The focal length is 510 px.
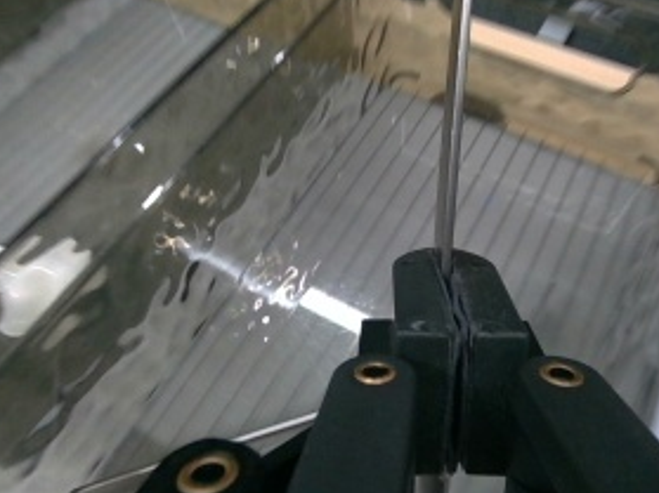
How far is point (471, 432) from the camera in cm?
7.8

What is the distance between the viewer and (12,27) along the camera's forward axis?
0.29 m

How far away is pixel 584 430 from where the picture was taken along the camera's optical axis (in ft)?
0.19

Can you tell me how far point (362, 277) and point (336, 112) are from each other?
0.268 ft

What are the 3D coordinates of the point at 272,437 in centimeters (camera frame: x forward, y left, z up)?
(19.5, 2.1, -7.2)

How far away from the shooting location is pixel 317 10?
0.23 meters

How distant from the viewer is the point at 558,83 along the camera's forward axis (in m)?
0.23

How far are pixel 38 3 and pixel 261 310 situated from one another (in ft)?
0.75

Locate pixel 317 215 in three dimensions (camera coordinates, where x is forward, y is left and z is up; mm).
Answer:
(241, 5, 14)

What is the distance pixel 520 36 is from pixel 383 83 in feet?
0.25

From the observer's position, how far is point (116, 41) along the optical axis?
0.32 m

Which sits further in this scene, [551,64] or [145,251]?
[551,64]

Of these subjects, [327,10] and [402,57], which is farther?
[402,57]

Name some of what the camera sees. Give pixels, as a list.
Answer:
- thin metal rod (452, 121)

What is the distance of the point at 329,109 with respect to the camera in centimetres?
24.0

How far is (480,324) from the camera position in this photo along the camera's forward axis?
0.257ft

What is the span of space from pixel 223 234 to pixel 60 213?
0.06 meters

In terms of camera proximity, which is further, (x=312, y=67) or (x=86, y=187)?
(x=312, y=67)
